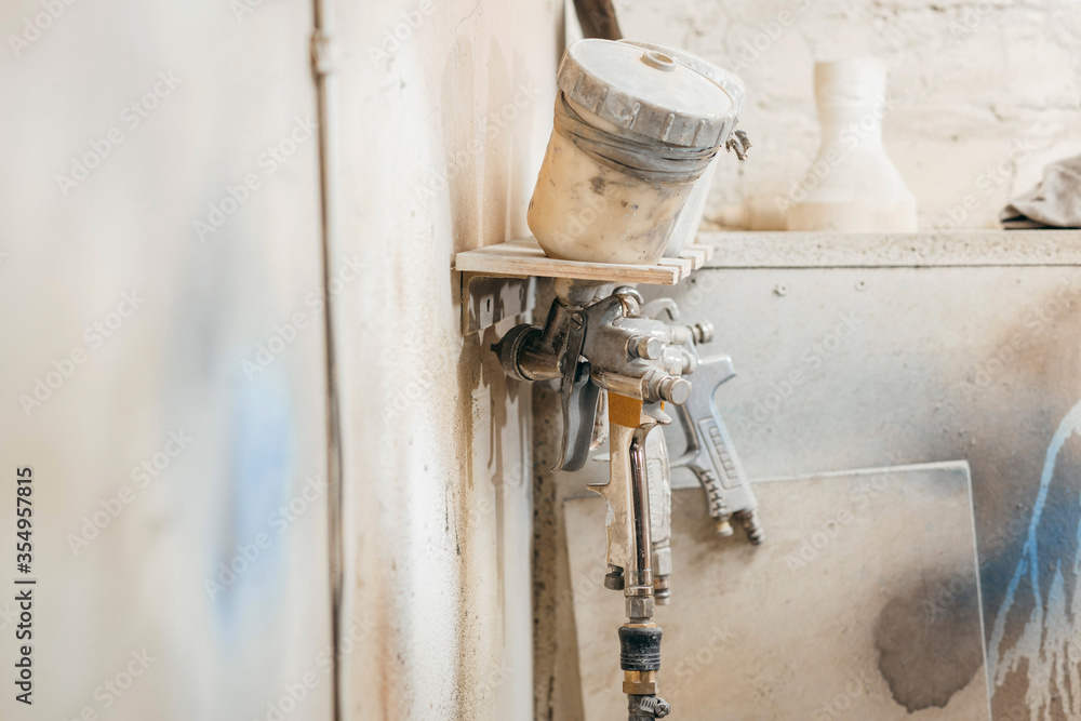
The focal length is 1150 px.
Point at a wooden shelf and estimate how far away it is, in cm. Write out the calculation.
Pixel: (556, 268)
Edges: (454, 259), (701, 266)
Span in pixels = sqrt((701 - 454)^2 + (266 - 259)^2) = 247 px
True span ≈ 13.0 cm
Depth = focal length * true span / span in pixels = 1150 * 13.0 / 247 = 60.5 cm
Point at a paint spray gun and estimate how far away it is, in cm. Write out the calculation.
Pixel: (710, 430)
Edges: (674, 301), (756, 545)
Span in pixels = sqrt((756 - 674)^2 + (545 - 301)^2) = 257 px
True span ≈ 18.7 cm
Depth = focal length * true span / span in pixels = 1150 * 18.7 / 257 = 83.7 cm
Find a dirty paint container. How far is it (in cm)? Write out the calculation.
Pixel: (628, 149)
Edges: (570, 259), (678, 50)
Span in pixels = sqrt((678 - 570)^2 + (259 - 50)^2) = 235 px
True span ≈ 12.2 cm
Depth = focal length * true span / span in pixels = 1150 * 12.2 / 235 = 59.7 cm
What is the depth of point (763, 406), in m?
0.878
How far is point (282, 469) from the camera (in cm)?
53.1
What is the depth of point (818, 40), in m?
1.130
